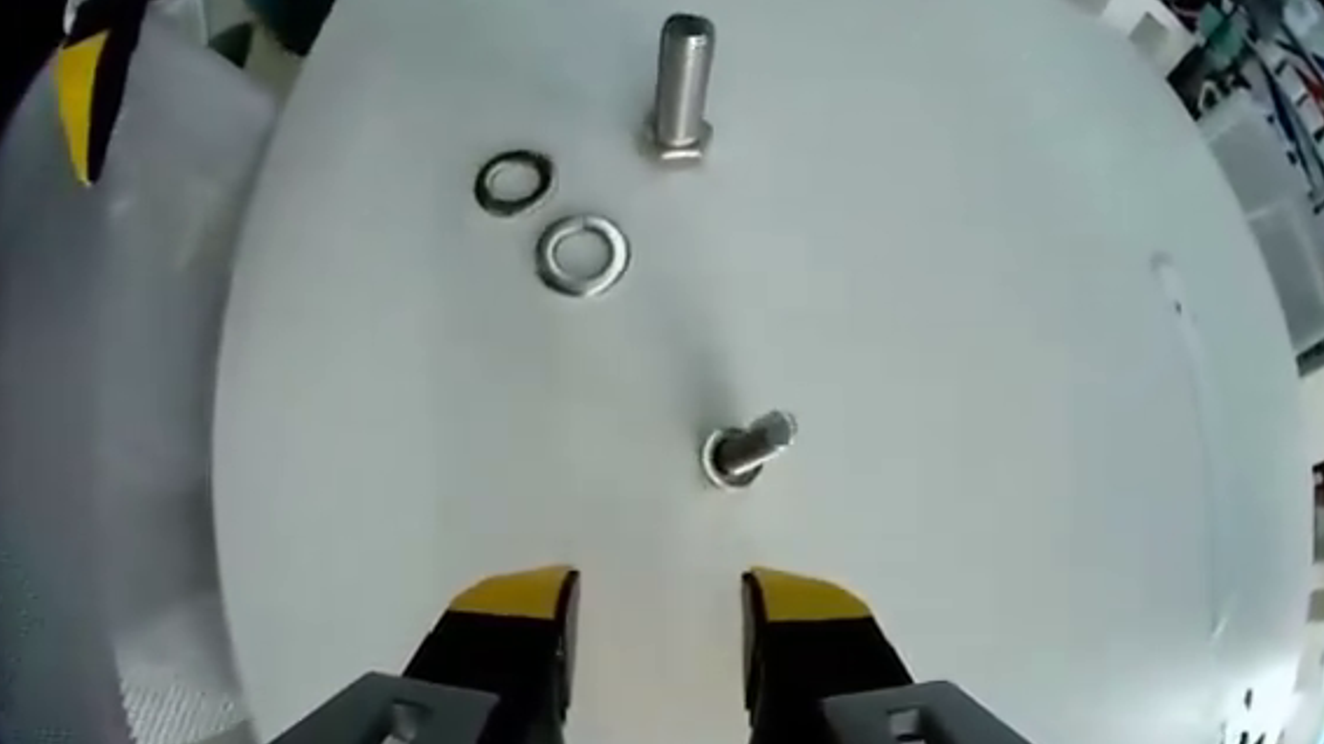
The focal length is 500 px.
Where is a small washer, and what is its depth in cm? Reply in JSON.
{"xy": [585, 223], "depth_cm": 18.9}
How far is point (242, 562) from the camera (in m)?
0.14
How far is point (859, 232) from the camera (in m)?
0.19
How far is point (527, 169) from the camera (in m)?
0.20
